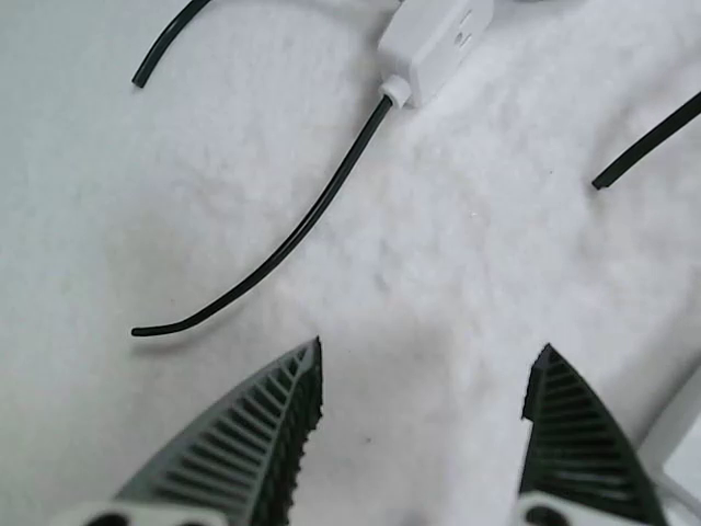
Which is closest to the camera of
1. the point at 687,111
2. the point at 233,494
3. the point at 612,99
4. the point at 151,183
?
the point at 233,494

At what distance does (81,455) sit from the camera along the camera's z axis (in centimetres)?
16.1

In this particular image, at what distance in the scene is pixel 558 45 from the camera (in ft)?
0.538

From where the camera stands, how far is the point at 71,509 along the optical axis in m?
0.156

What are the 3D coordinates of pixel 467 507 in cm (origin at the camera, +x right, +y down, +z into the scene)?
(3.5, 6.8, 13.6)

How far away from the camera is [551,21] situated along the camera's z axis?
166mm

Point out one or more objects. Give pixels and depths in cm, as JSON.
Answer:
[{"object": "outlet socket", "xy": [434, 43], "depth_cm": 15.2}]

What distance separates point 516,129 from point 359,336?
3.25 inches

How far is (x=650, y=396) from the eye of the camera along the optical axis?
13.4 cm

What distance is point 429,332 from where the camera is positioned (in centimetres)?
14.9

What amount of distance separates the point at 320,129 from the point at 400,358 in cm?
8.3

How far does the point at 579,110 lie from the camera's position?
6.18 inches

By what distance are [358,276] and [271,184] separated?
0.046 m

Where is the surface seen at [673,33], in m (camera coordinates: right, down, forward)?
(0.105, -0.070, 0.156)

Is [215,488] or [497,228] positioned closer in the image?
[215,488]

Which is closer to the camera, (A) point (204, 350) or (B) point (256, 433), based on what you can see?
(B) point (256, 433)

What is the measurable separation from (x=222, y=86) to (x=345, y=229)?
0.076 metres

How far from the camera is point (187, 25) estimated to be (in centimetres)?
19.8
